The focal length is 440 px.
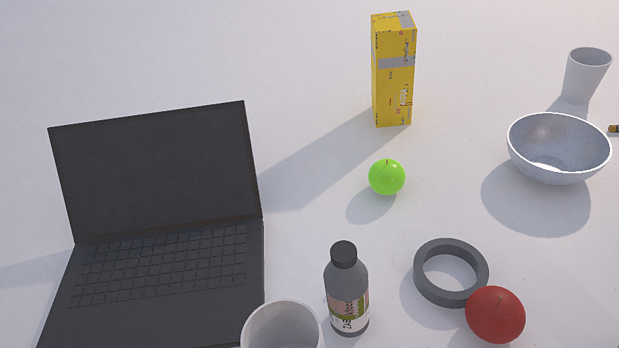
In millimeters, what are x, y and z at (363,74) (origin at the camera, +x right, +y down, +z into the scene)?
(125, -232, 1021)

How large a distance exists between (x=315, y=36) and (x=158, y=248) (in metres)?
0.738

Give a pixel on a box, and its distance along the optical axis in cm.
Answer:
[392, 67], 78.0 cm

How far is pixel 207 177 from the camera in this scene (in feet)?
2.320

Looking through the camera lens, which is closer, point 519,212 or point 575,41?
point 519,212

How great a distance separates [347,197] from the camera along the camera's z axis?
0.748 meters

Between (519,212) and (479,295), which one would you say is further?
(519,212)

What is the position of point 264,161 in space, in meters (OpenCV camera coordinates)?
(-0.086, -0.023, 0.837)

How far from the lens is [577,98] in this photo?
2.772 feet

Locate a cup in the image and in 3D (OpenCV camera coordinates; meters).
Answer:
(583, 74), at (0.506, -0.183, 0.805)

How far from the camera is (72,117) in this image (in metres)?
1.027

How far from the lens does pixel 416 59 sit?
3.428 ft

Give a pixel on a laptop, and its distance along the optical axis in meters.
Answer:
(159, 230), 0.722 meters

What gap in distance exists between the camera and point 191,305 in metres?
0.616

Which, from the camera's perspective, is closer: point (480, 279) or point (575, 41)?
point (480, 279)

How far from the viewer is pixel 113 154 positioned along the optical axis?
2.295 ft

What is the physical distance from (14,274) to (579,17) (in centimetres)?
134.8

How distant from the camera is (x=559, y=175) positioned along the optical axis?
65.8 cm

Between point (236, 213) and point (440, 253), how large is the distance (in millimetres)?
326

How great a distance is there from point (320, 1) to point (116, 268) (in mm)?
1016

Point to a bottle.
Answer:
(347, 290)
